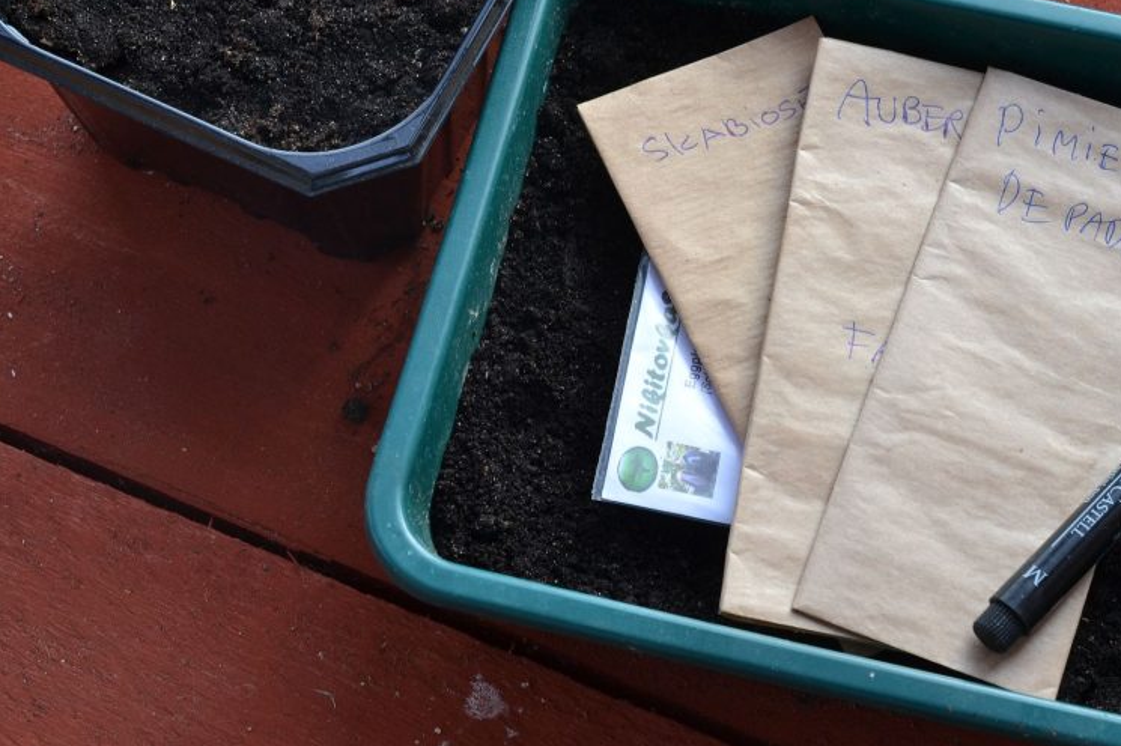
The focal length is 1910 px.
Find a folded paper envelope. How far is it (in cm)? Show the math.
Pixel: (1007, 373)
Opposite edges: (900, 648), (1114, 107)
Apparent size = √((1114 − 900)² + (648 − 107)²) = 582 px
Real size ≈ 13.0 cm
Distance = focal length × real size / apparent size = 1910 × 13.0 / 582 = 42.7 cm
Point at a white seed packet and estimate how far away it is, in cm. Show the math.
Pixel: (667, 420)
Opposite edges: (644, 256), (680, 513)
Apparent size = √((680 − 644)² + (513 − 256)²) = 260 px
Real size ≈ 5.8 cm
Distance = focal length × real size / apparent size = 1910 × 5.8 / 260 = 42.6 cm
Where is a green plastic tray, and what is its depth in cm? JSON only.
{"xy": [1067, 63], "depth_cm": 44.3}
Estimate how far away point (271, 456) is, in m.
0.466
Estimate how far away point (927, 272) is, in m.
0.430
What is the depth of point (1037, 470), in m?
0.421
